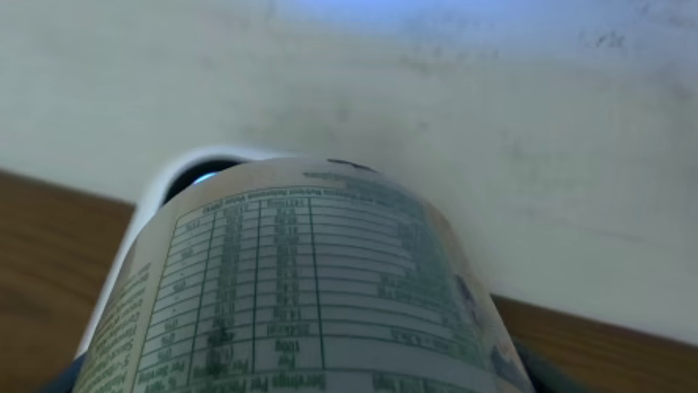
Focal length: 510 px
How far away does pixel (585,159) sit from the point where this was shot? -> I'd say 18.8cm.
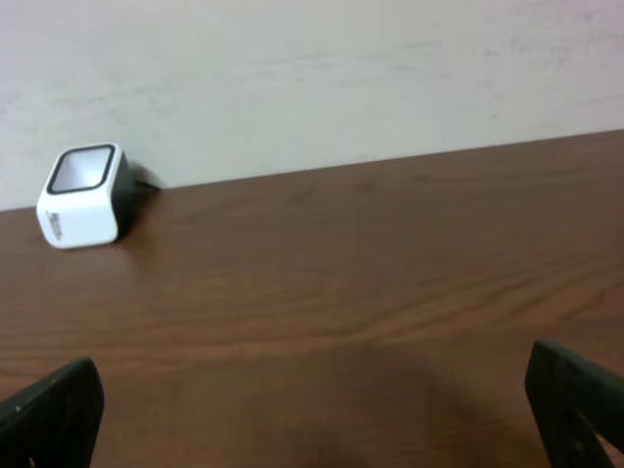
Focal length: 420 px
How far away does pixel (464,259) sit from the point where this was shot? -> I'd say 39.9cm.
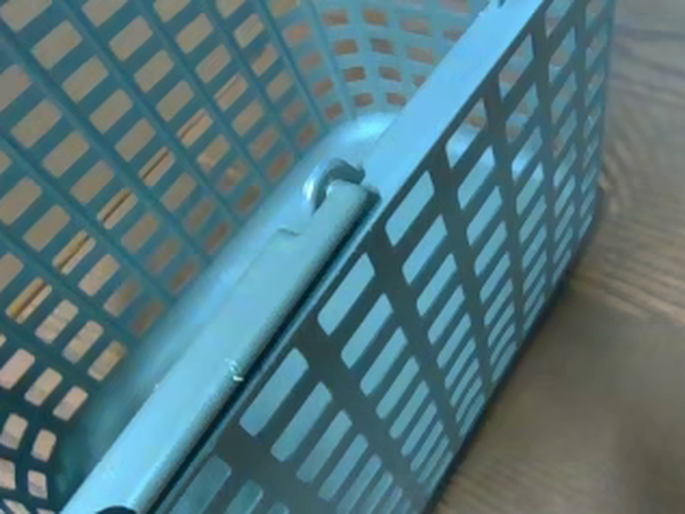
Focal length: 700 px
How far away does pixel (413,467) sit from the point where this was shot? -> I'd say 32.1cm.
